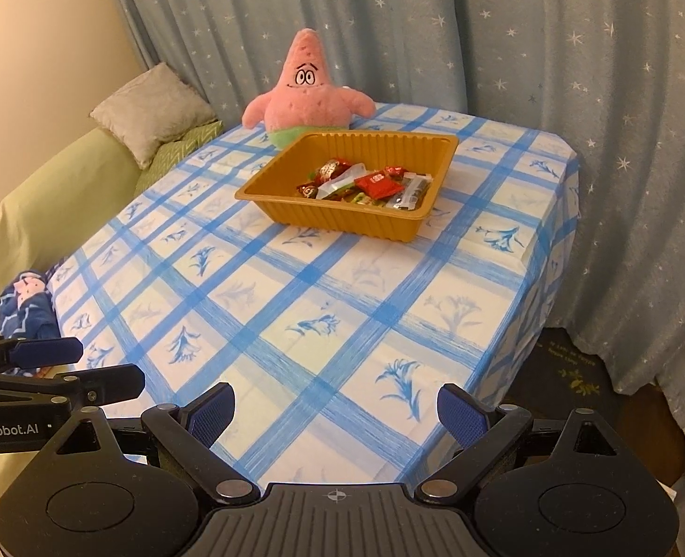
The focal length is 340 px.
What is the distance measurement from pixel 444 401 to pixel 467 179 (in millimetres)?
457

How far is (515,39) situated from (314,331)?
72.4cm

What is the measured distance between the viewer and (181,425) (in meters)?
0.083

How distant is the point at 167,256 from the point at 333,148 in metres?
0.333

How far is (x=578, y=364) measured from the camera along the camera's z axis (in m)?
0.971

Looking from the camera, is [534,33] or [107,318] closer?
[107,318]

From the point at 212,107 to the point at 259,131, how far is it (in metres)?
0.760

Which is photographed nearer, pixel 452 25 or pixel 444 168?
pixel 444 168

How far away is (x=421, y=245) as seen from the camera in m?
0.429

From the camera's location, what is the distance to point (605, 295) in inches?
31.63

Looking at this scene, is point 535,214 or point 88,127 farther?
point 88,127

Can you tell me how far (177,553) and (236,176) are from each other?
707 mm

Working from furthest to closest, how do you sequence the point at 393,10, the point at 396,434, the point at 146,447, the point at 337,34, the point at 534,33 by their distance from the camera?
1. the point at 337,34
2. the point at 393,10
3. the point at 534,33
4. the point at 396,434
5. the point at 146,447

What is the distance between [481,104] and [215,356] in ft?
2.575

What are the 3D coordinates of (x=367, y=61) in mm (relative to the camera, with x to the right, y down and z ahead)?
(71, -609, 846)

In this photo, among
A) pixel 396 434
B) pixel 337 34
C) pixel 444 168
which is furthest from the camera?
pixel 337 34

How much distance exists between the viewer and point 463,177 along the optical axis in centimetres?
51.2

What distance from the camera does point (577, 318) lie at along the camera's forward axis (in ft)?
3.108

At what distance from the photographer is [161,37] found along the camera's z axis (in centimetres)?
116.9

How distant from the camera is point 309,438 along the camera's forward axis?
0.286 meters

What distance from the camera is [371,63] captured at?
2.789ft

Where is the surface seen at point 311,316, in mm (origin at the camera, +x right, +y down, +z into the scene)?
(-35, 42, 385)

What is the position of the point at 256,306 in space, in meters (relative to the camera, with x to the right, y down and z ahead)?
(-0.103, 0.033, 0.412)
